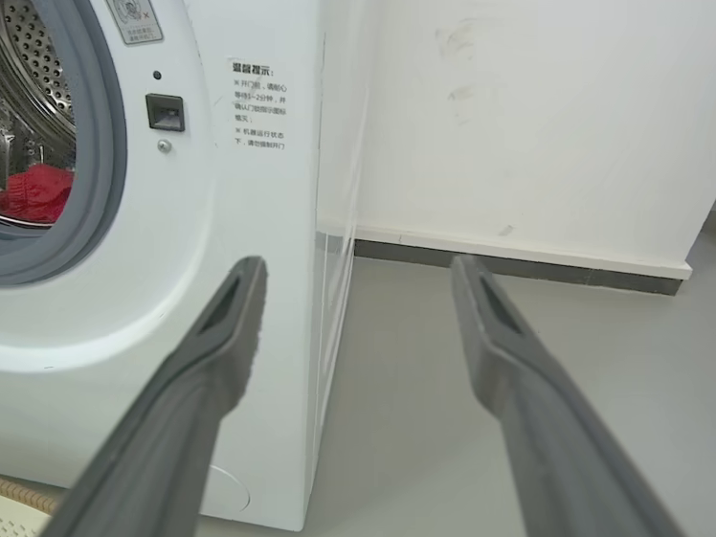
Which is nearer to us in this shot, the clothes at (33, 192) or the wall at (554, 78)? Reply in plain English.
The clothes.

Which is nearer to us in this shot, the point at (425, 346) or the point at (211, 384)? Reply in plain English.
The point at (211, 384).

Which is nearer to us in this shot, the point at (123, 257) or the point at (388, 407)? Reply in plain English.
The point at (123, 257).

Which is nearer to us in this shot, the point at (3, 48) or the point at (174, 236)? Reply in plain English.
The point at (174, 236).

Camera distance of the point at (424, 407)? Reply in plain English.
It's roughly 72.9 centimeters from the lens.

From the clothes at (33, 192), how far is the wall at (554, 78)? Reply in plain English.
Approximately 79.6 centimeters.

